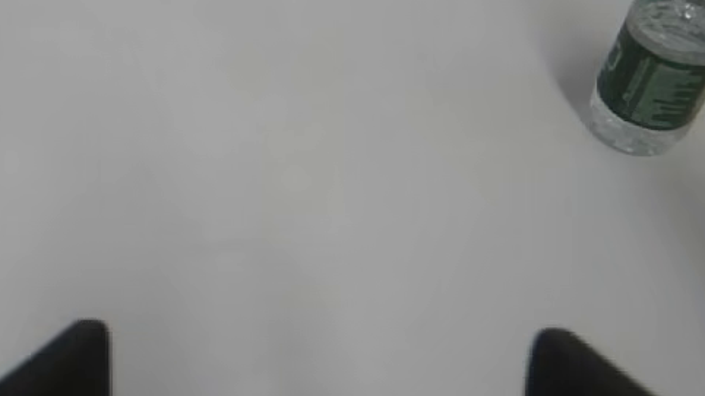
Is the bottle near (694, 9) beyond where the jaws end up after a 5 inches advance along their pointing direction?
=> yes
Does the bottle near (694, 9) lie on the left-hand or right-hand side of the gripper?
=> right
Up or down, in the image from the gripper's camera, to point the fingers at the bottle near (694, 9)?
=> up
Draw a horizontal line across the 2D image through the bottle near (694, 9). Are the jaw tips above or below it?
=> below
